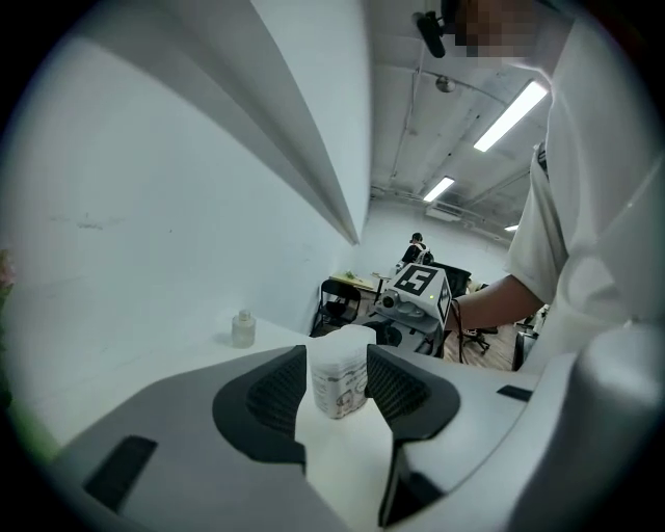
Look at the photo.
the surface at (282, 242) distance from the container at pixel (340, 375):
721 millimeters
measured distance the surface at (293, 222) to the surface at (207, 341):
664 millimeters
the container at pixel (340, 375) depth:
115 millimeters
distance from camera to the surface at (446, 210):
3714 millimeters
depth at the surface at (280, 285):
826 millimeters
